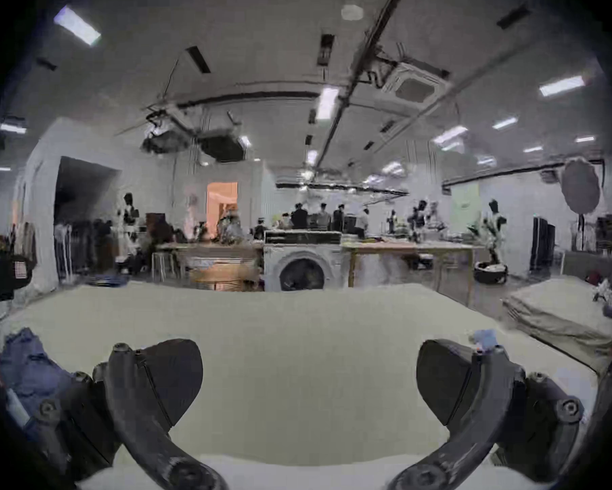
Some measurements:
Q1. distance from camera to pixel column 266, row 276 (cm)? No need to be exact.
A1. ~145 cm

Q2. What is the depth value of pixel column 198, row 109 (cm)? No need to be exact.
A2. ~455 cm

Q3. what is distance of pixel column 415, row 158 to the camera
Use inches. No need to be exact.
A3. ~222 in

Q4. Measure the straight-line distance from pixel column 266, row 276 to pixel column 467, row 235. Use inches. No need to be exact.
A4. ~188 in

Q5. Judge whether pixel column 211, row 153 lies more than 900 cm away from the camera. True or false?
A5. false

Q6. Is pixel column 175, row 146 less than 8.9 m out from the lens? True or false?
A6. true

